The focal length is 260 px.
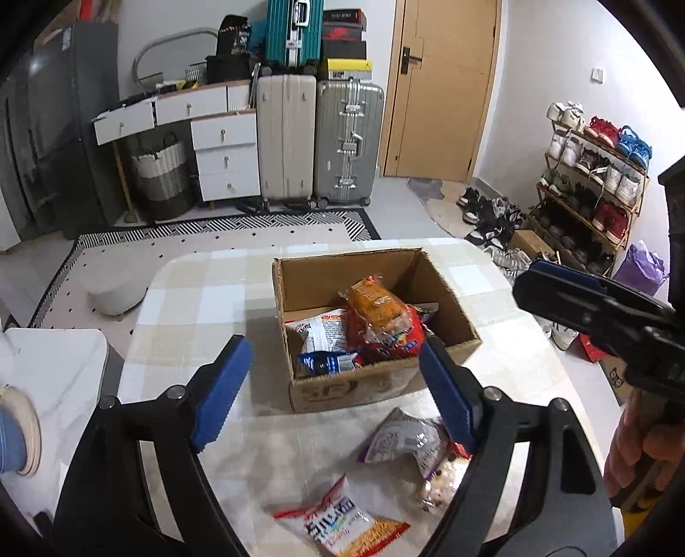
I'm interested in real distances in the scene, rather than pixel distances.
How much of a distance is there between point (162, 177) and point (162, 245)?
0.509 metres

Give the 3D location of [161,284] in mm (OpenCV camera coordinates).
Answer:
(-372, 31, 472)

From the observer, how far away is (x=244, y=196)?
1.836 m

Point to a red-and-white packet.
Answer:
(342,520)

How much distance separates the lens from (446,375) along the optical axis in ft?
0.319

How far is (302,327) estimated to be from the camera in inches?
15.03

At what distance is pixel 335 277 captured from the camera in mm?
404

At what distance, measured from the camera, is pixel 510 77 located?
71.39 inches

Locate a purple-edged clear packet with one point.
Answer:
[400, 437]

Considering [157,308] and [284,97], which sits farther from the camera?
[284,97]

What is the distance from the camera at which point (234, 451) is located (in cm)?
26.3

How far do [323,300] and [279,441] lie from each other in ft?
0.761

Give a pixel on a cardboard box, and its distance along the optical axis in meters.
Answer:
(368, 385), 0.289 meters

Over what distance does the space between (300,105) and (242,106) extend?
38.6 centimetres

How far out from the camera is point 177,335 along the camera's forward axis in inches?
15.29

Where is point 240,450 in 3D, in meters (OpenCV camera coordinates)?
(-0.123, 0.236, 0.267)

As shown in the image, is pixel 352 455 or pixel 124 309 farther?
pixel 124 309

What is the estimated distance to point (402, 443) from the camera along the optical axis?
26.5 cm

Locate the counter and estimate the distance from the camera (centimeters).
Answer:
(205, 291), 47.3 centimeters

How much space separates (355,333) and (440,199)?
2357mm

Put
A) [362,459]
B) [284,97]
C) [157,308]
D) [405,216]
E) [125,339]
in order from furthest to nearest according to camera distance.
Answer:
[405,216] → [284,97] → [125,339] → [157,308] → [362,459]
